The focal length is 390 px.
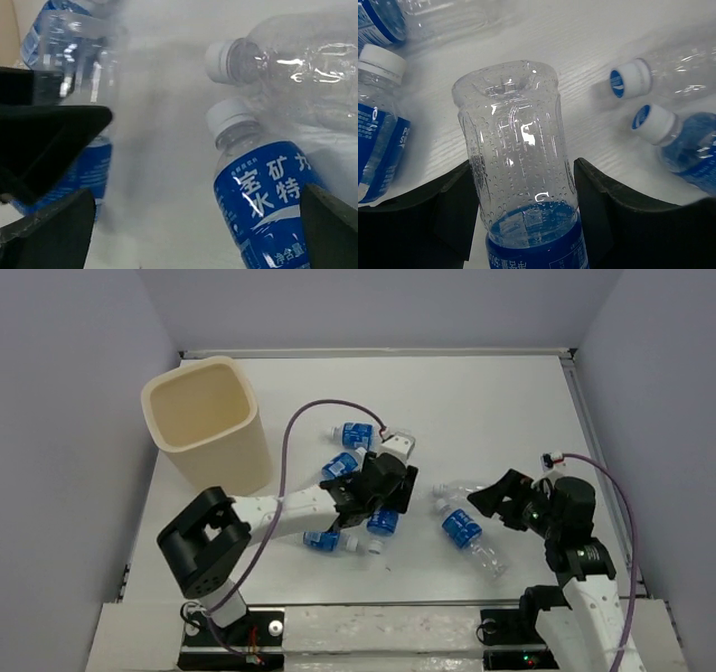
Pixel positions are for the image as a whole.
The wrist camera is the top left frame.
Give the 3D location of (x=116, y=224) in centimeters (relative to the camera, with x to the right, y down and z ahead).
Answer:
(-6.2, 9.0, 39.7)

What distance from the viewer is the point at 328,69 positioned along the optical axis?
0.245 metres

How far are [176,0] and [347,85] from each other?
18.0 centimetres

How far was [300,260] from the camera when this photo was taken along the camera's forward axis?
0.195 meters

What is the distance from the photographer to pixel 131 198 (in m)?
0.382

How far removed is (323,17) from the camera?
250mm

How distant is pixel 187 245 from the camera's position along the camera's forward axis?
1.074ft

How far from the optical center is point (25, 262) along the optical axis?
0.315 ft

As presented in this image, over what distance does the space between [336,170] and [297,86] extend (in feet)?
0.200

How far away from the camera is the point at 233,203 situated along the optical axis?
0.731 feet

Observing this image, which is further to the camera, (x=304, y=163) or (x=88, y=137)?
(x=88, y=137)

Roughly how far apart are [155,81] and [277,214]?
0.652ft

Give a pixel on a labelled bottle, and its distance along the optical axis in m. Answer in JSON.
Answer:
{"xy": [263, 208], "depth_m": 0.209}

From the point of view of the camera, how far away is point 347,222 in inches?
3.77

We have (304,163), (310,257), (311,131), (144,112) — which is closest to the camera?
(310,257)

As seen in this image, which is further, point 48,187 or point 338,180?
point 48,187

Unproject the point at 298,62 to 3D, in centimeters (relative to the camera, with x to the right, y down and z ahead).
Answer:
(8.1, -4.9, 26.1)

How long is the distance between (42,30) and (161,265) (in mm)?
253
